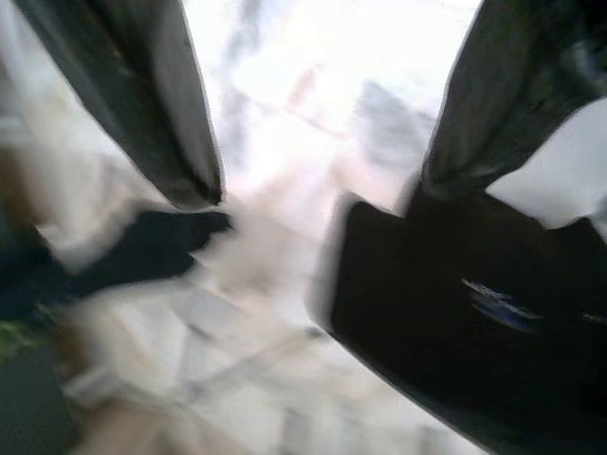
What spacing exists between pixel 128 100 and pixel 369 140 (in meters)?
0.821

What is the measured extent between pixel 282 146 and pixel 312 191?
13.4cm

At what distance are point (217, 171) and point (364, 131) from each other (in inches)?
31.31

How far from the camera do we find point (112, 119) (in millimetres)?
69

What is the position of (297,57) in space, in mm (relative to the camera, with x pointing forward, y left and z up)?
(868, 18, 401)

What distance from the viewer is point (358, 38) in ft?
2.690

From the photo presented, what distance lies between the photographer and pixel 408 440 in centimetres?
97.8

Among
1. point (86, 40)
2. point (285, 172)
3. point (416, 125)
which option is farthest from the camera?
point (285, 172)

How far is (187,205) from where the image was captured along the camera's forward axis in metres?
0.093

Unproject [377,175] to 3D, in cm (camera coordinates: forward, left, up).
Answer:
(85.9, -16.2, 12.8)

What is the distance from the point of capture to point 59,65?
2.64 inches

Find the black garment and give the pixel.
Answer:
(473, 322)

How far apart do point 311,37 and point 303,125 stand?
19.2 cm

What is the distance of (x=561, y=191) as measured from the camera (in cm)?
78.9

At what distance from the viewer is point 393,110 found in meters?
0.822

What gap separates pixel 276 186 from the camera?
3.154ft

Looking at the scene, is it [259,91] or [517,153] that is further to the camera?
[259,91]

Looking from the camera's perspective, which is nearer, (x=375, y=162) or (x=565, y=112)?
(x=565, y=112)
